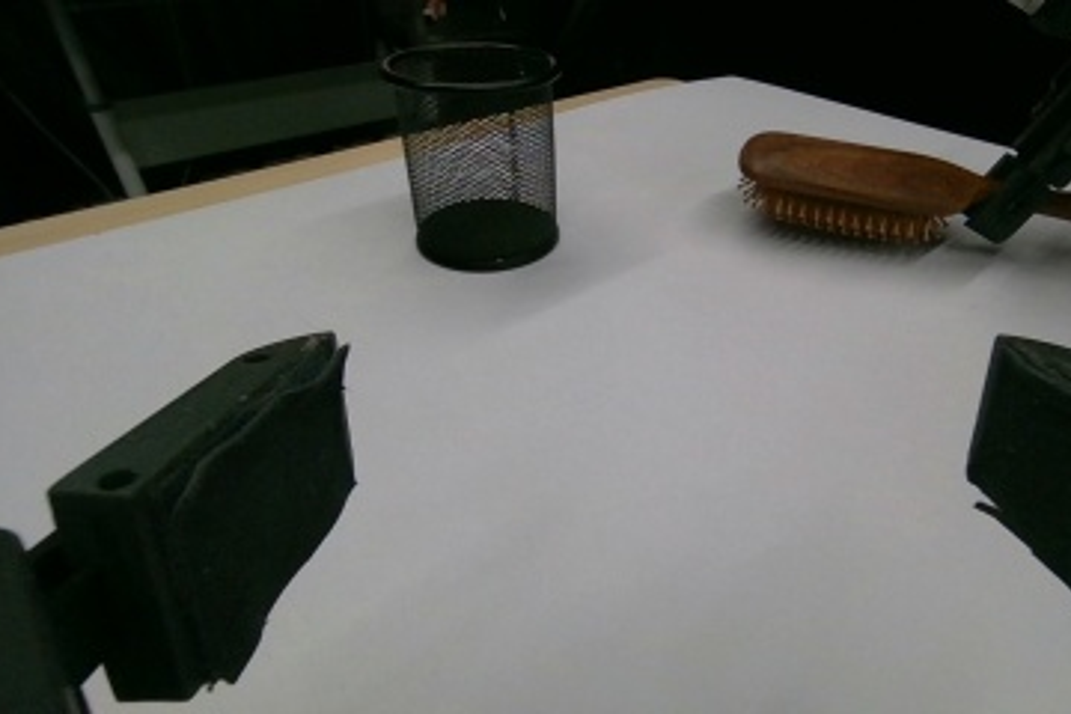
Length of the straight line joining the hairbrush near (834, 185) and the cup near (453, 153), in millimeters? 206
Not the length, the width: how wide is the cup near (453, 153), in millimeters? 76
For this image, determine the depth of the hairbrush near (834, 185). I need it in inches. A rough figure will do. 14
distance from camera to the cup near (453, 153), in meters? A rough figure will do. 0.31
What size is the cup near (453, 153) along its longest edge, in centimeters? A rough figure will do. 12
